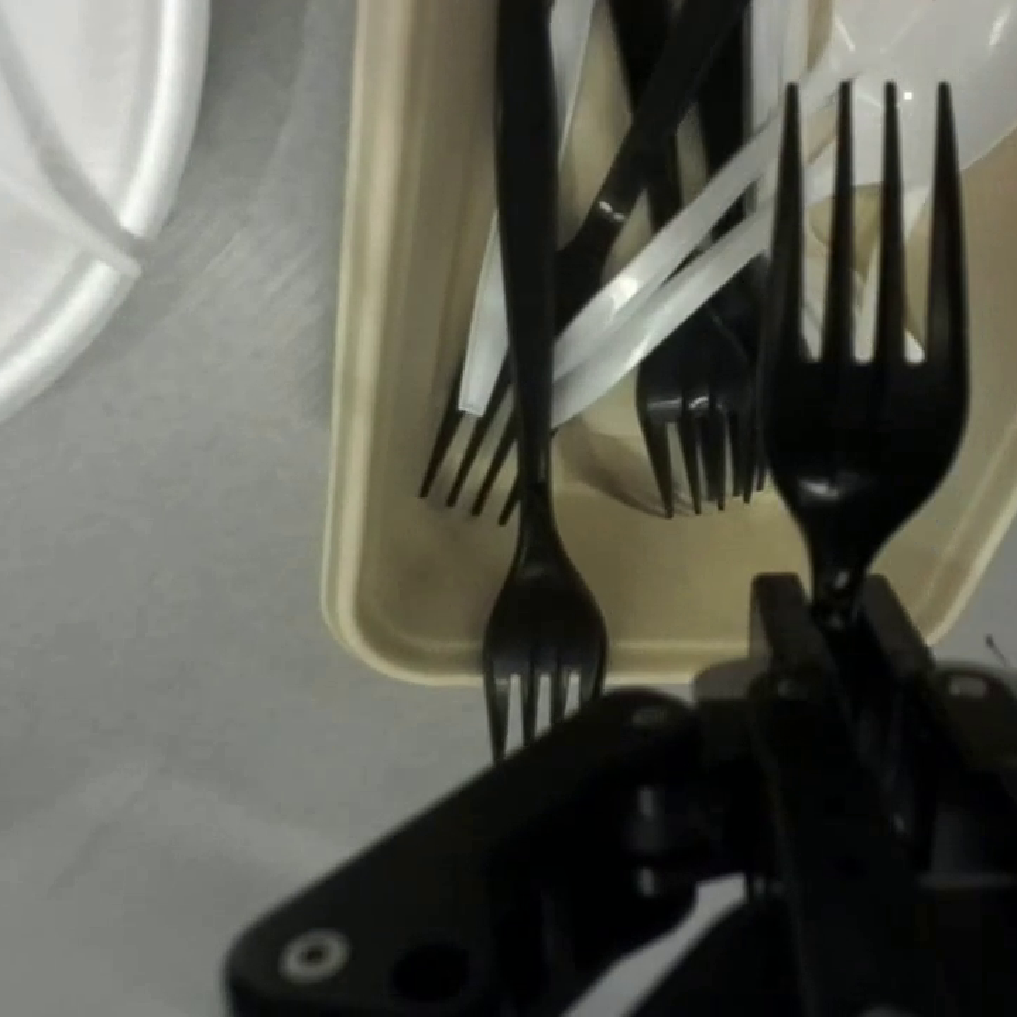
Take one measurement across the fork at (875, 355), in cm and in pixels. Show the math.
Actual size: about 3.0 cm
Endpoints: (762, 359), (968, 352)
Size in pixels = sqrt((968 - 762)^2 + (359 - 352)^2) = 206 px
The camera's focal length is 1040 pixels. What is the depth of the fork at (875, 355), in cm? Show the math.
Depth = focal length * actual size / size in pixels = 1040 * 3.0 / 206 = 15.1 cm
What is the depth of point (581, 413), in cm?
23.0
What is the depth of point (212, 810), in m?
0.315
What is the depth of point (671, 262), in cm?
20.7
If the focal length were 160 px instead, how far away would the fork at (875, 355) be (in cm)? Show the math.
Depth = focal length * actual size / size in pixels = 160 * 3.0 / 206 = 2.3 cm
